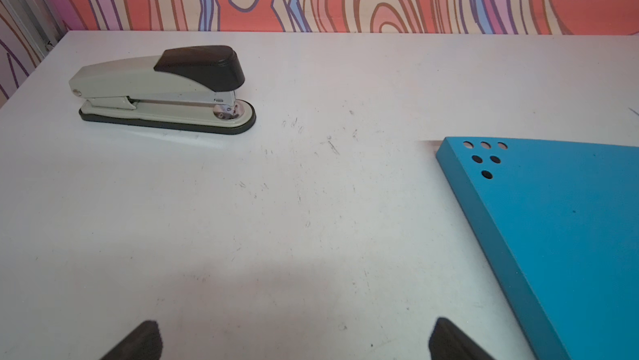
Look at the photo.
A card covers exactly one half of the image, left or right. Which half must it be if the stapler is hidden? Format: JSON
Answer: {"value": "left"}
In this photo, which edge of the stapler faces toward the folder: left or right? Format: JSON
Answer: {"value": "right"}
A puck slides from the folder horizontally toward the right border of the image. Will it go over the image's central vertical line? Format: JSON
Answer: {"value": "no"}
Sorting by position in the frame with the highest in the image listed first, which of the stapler or the folder comes first? Format: JSON
Answer: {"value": "the stapler"}
Moving your eyes upward from the bottom of the picture, which do you hit first: the folder or the stapler? Format: JSON
Answer: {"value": "the folder"}
